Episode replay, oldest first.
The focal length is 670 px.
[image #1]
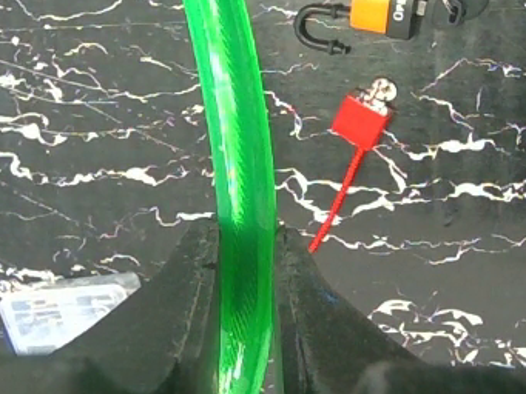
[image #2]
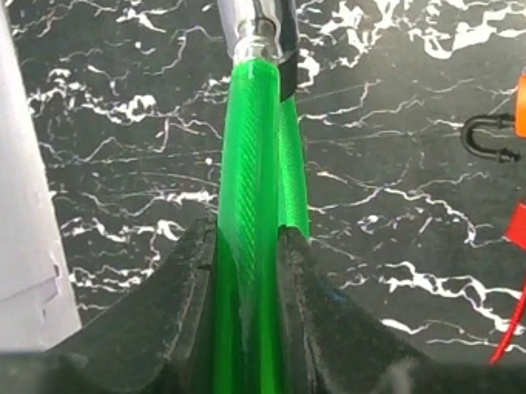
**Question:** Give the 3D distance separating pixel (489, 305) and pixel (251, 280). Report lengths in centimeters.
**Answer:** 43.3 cm

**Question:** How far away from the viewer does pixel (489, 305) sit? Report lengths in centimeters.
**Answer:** 51.5 cm

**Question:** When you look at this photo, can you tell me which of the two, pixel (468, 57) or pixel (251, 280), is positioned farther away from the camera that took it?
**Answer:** pixel (468, 57)

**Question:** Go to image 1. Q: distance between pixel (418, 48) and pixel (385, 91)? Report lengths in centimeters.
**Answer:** 3.8 cm

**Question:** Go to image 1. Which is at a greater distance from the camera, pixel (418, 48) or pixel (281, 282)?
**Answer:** pixel (418, 48)

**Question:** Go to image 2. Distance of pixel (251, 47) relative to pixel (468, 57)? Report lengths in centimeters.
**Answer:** 34.7 cm

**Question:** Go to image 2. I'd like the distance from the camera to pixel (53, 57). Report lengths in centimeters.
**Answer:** 72.7 cm

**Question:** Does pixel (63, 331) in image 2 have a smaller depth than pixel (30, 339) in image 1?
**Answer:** nope

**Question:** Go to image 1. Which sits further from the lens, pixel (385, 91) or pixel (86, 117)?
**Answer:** pixel (86, 117)

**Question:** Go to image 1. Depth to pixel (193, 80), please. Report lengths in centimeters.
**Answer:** 51.3 cm

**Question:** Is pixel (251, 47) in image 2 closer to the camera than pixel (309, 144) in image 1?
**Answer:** yep

